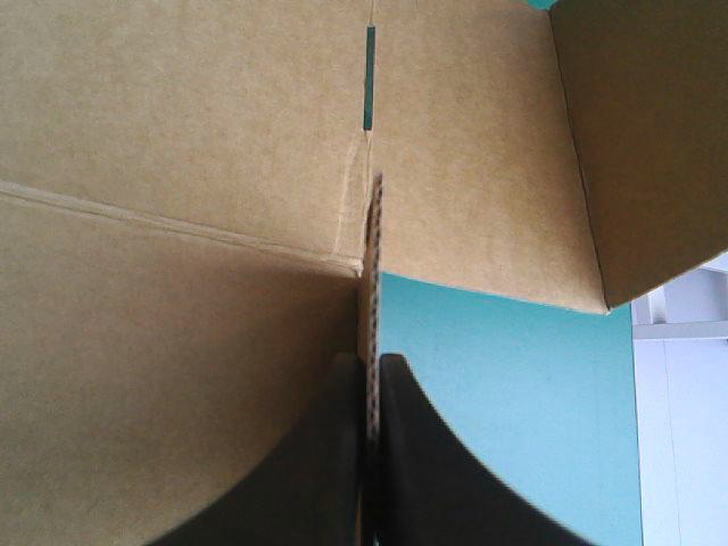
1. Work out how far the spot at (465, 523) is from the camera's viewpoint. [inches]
2.5
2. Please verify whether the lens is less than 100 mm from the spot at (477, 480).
Yes.
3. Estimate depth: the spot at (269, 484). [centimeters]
7.2
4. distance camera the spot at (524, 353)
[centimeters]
39.3
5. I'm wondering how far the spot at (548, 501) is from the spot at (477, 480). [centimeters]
35.9
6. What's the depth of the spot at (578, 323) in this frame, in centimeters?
43.6
